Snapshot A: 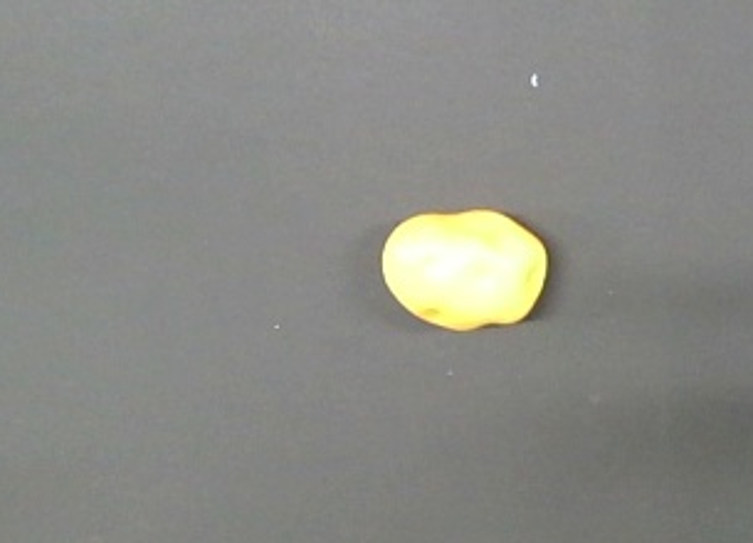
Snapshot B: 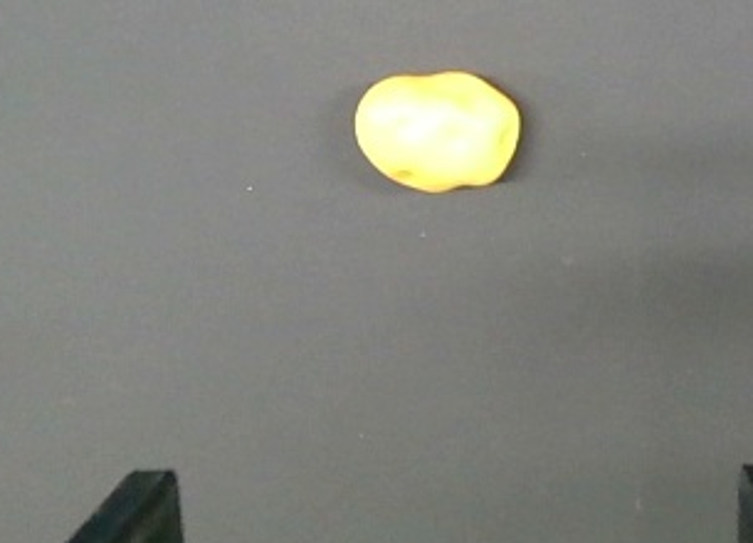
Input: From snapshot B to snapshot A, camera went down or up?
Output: up
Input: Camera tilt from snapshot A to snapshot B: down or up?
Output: down
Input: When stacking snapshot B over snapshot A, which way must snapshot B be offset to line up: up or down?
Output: down
